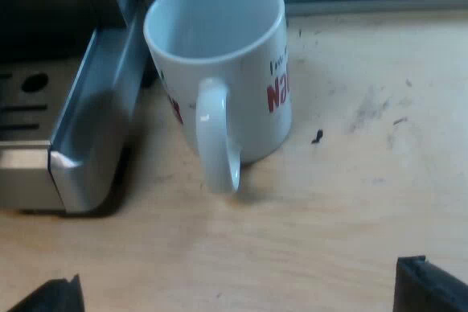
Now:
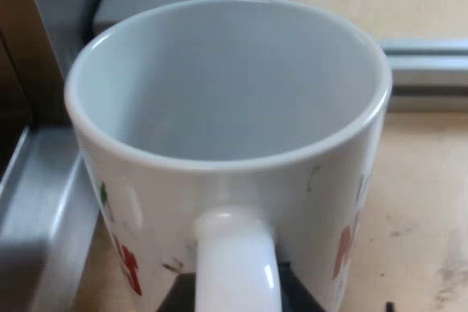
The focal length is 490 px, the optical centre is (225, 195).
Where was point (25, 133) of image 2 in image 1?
[95, 32]
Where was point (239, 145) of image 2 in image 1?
[218, 29]
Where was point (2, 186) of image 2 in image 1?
[83, 61]
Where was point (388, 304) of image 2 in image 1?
[319, 131]
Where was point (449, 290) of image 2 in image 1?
[360, 122]
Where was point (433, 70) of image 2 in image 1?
out of view
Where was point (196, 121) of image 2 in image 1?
[191, 15]
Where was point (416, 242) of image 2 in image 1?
[344, 96]
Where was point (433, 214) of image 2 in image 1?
[360, 78]
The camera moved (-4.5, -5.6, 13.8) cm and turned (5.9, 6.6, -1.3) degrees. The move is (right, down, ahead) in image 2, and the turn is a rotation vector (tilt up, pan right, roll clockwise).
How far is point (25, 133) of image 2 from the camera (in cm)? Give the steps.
Same point in image 1: (95, 32)
Lens distortion: small
Without the rotation = (95, 32) rotated by (-5.9, -6.6, 1.3) degrees = (40, 78)
Parallax in y = 78 − 133 = -55 px
Pixels from centre = 78 − 195 = -117 px
Depth = (focal length × move down − pixels from centre × move ahead) ÷ parallax = (490 × (-5.6) − (-117) × 13.8) ÷ (-55) = (-2744 − (-1614.6)) ÷ (-55) = -1129.4 ÷ (-55) = 20.5 cm
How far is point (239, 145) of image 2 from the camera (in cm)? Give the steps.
Same point in image 1: (218, 29)
Lens distortion: small
Without the rotation = (218, 29) rotated by (-5.9, -6.6, 1.3) degrees = (165, 82)
Parallax in x = 165 − 239 = -74 px
Pixels from centre = 165 − 225 = -60 px
Depth = (focal length × move right − pixels from centre × move ahead) ÷ parallax = (490 × (-4.5) − (-60) × 13.8) ÷ (-74) = (-2205 − (-828)) ÷ (-74) = -1377 ÷ (-74) = 18.6 cm
